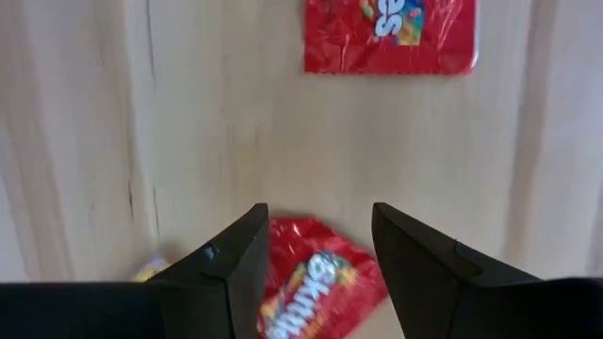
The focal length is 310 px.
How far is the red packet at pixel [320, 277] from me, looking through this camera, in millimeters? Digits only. 144
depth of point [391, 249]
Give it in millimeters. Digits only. 90
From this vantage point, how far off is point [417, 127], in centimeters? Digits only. 14
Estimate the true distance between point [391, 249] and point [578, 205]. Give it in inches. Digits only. 5
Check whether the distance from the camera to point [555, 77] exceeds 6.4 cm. yes
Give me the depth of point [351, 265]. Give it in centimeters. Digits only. 15
